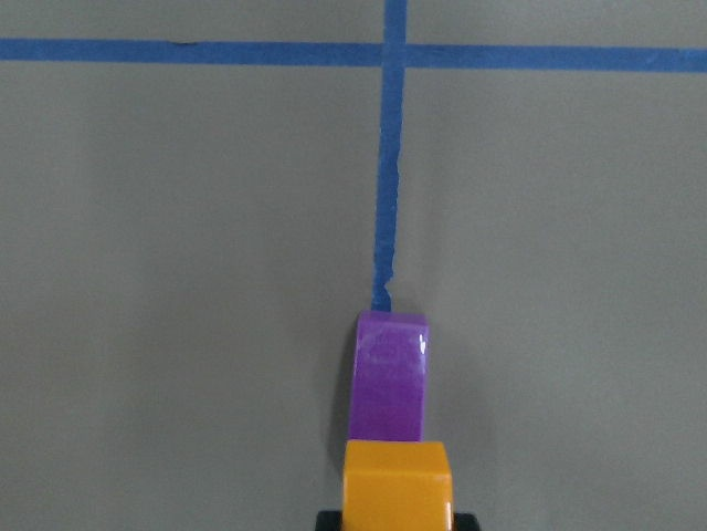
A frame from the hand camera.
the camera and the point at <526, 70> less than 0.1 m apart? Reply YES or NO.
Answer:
NO
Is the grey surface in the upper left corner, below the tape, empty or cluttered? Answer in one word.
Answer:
Empty
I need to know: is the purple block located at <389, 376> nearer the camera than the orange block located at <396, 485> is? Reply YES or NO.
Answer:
NO
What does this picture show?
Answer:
A purple block and an orange block sit near the bottom of a grey surface marked with crossing lines of blue tape.
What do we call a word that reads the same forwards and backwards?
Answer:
It is called a palindrome.
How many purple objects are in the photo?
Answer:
Just one
